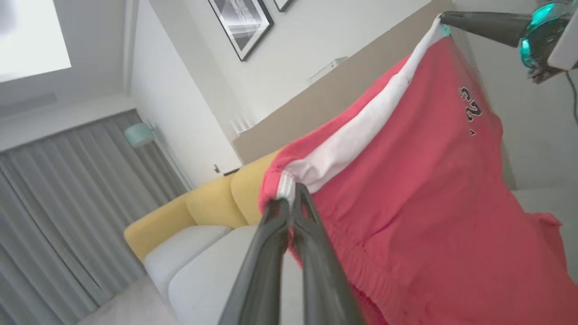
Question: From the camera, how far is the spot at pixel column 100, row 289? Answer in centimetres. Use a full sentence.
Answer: From where the picture was taken, the spot at pixel column 100, row 289 is about 250.4 cm away.

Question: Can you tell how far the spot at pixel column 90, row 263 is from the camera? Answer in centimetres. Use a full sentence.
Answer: From the viewpoint of this photo, the spot at pixel column 90, row 263 is 250.4 cm away.

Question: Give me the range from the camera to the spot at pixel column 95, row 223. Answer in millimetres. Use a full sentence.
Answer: The camera sees the spot at pixel column 95, row 223 at a depth of 2613 mm.

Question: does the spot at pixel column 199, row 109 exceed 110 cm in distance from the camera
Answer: yep

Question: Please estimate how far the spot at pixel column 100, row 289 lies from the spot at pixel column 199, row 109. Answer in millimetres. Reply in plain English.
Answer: Straight-line distance, the spot at pixel column 100, row 289 to the spot at pixel column 199, row 109: 2509 mm.

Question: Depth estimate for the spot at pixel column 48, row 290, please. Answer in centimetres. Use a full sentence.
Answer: The camera is separated from the spot at pixel column 48, row 290 by 222.4 cm.

